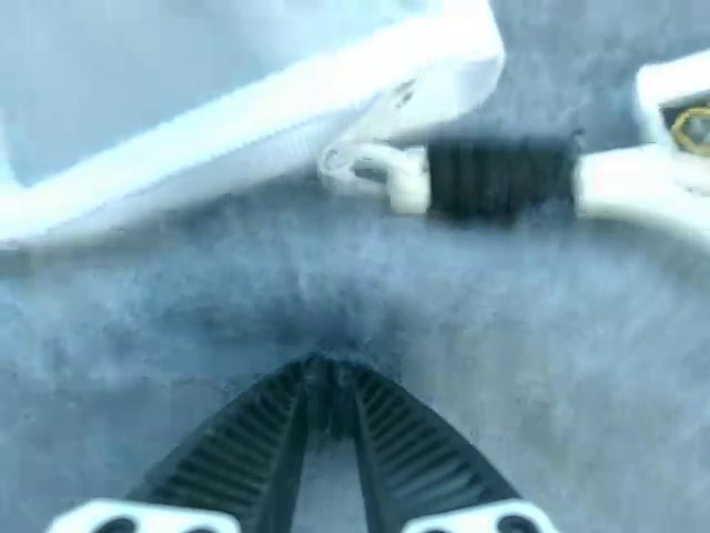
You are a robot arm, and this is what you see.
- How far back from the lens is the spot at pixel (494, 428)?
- 4.5 in
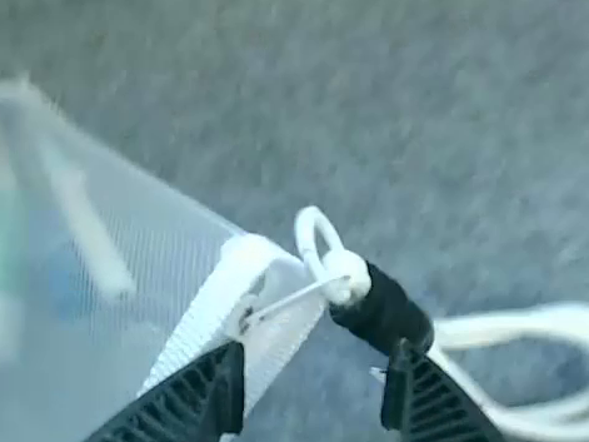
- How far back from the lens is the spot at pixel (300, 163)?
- 9.6 in
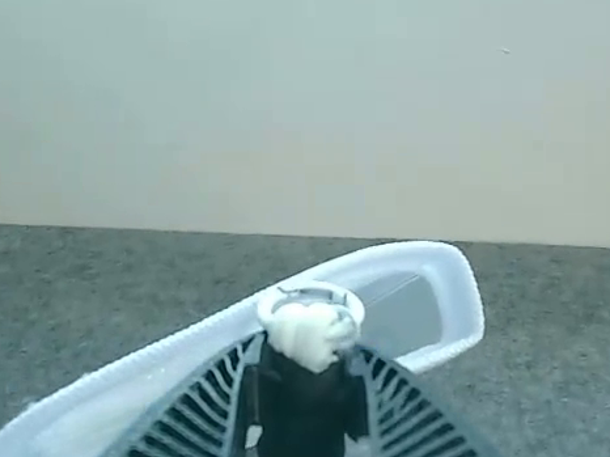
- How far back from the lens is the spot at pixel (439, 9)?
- 15.9 in
